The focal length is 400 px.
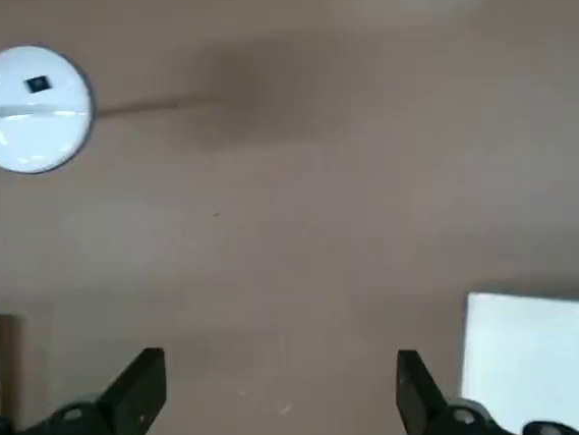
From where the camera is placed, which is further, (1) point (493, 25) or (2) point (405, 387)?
(1) point (493, 25)

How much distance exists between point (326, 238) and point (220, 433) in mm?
242

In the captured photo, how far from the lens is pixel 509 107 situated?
0.412 meters

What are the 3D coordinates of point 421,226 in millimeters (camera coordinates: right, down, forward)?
(141, 10, 416)

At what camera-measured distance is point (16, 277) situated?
453 millimetres

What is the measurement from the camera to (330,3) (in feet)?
1.415

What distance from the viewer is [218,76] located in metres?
0.440

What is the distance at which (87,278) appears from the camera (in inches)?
17.55

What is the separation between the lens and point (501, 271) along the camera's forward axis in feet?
1.335

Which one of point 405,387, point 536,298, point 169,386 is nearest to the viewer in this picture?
point 405,387

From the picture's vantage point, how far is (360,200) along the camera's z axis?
1.386 ft

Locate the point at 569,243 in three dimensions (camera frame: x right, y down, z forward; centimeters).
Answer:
(29.5, 2.8, 40.2)

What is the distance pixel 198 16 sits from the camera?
0.444 m

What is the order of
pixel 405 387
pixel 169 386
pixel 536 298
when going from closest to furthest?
pixel 405 387
pixel 536 298
pixel 169 386

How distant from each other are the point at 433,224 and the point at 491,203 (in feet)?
0.214

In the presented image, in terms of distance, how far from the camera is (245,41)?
438mm

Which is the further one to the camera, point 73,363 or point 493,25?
point 73,363

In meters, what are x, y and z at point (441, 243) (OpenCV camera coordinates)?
(0.162, 0.028, 0.414)

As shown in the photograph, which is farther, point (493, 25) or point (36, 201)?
point (36, 201)

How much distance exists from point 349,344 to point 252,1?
0.389 meters

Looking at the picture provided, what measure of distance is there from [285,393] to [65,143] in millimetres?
364

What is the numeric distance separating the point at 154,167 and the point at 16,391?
0.296 meters

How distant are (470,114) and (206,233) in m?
0.313
